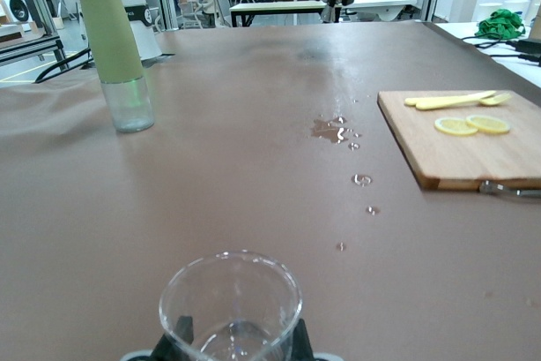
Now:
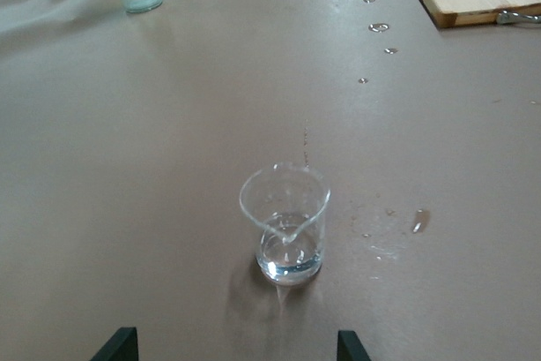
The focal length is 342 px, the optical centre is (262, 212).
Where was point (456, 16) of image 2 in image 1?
[439, 181]
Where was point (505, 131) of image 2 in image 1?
[503, 339]
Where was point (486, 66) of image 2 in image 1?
[474, 242]
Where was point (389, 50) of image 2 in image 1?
[370, 209]
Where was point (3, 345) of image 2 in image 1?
out of view
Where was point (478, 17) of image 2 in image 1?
[461, 184]
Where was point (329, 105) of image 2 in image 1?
[302, 275]
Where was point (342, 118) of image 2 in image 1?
[315, 296]
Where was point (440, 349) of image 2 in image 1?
out of view
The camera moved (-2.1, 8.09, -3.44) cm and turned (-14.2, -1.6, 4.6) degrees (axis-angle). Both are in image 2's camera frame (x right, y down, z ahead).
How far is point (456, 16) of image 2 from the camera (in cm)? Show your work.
In image 1: (439, 181)
Lens distortion: small
Corrected for the turn = (439, 181) rotated by (14.2, 1.6, -4.6) degrees = (456, 74)
Parallax in y = 74 - 16 = 58 px
Pixels from centre = 74 - 212 = -138 px
Depth = (focal length * move down - pixels from centre * move ahead) / parallax = (342 * 8.09 - (-138) * (-3.44)) / 58 = (2766.78 - 474.72) / 58 = 2292.06 / 58 = 39.5 cm
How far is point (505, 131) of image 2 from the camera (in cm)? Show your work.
In image 1: (503, 339)
Lens distortion: small
Corrected for the turn = (503, 339) rotated by (14.2, 1.6, -4.6) degrees = (510, 232)
Parallax in y = 232 - 131 = 101 px
Pixels from centre = 232 - 212 = 20 px
Depth = (focal length * move down - pixels from centre * move ahead) / parallax = (342 * 8.09 - 20 * (-3.44)) / 101 = (2766.78 - (-68.8)) / 101 = 2835.58 / 101 = 28.1 cm
